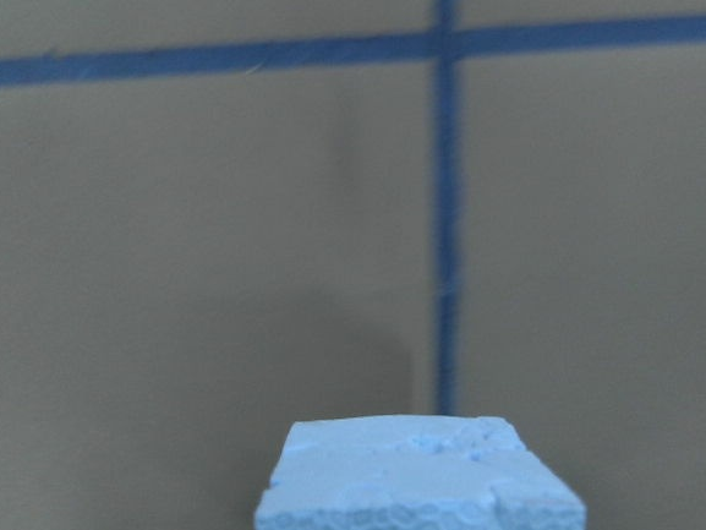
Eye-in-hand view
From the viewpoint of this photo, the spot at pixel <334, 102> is 8 inches away.
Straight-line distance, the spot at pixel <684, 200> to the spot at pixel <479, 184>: 3 inches.
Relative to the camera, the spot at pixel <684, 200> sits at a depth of 8 inches.
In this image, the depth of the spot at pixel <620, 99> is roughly 8 inches.
